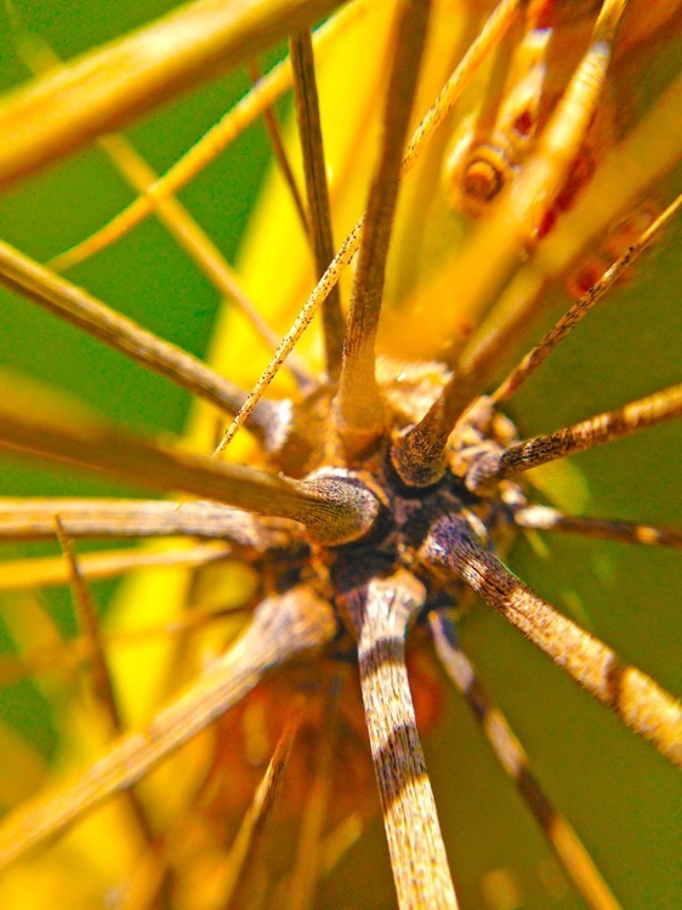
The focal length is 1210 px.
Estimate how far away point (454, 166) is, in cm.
5.5
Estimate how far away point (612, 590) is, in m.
0.06
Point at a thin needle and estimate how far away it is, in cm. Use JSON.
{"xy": [317, 192], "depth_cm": 4.9}
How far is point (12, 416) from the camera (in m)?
0.03
